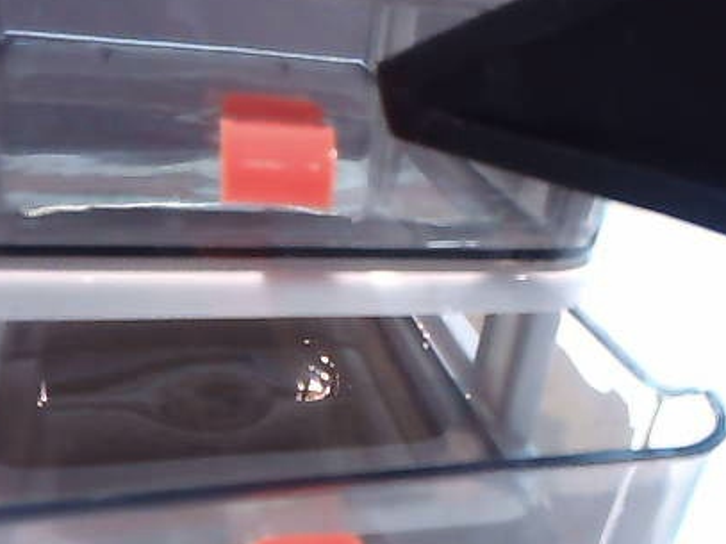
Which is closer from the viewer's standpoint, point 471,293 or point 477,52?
point 477,52

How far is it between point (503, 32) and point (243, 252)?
0.183 ft

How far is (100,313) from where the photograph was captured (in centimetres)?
13.2

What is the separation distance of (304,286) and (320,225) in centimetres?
1.1

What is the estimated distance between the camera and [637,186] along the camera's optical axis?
10.1 cm

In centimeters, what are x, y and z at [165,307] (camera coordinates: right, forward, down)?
(-3.3, 13.5, 0.6)

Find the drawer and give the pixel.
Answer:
(166,209)

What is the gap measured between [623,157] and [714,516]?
0.28 m

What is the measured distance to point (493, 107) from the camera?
11.2 cm

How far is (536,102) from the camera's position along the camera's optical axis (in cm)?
10.8

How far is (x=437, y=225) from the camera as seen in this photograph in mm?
148

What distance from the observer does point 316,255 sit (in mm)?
141

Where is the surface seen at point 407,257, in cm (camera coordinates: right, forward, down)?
(0.8, 14.6, -0.3)

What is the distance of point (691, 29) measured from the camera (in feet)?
0.31

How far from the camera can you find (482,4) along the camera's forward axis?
12.9cm
